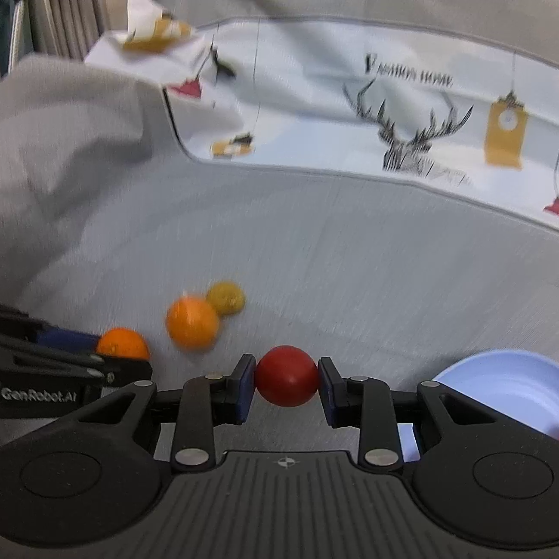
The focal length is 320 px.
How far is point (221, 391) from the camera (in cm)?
9.9
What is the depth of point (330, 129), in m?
0.43
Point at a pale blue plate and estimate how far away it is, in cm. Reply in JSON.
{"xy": [519, 387], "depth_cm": 18.5}
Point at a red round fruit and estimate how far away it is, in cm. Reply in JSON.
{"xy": [287, 375], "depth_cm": 13.0}
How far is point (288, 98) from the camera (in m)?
0.42
